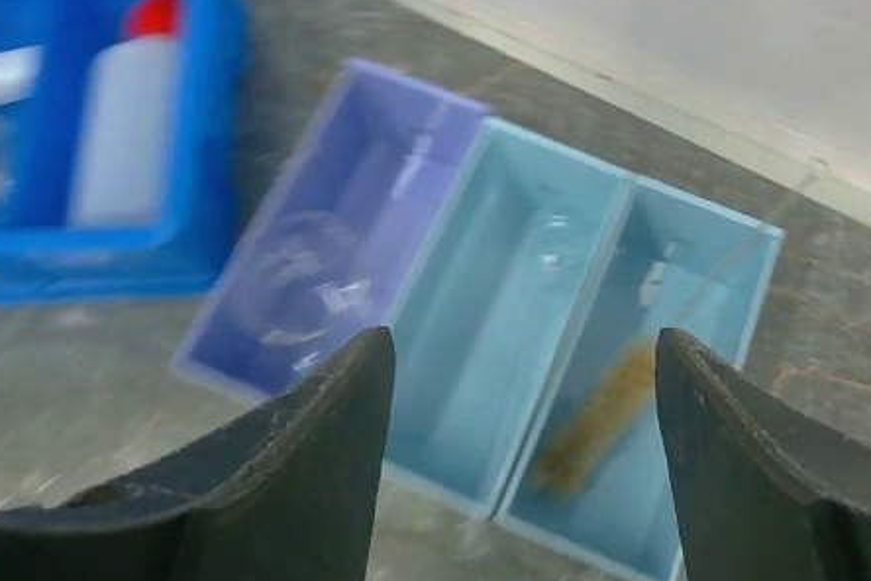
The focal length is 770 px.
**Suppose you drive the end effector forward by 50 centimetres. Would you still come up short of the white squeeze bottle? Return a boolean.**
false

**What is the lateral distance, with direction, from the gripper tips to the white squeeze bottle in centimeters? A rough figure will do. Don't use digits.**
twenty centimetres to the left

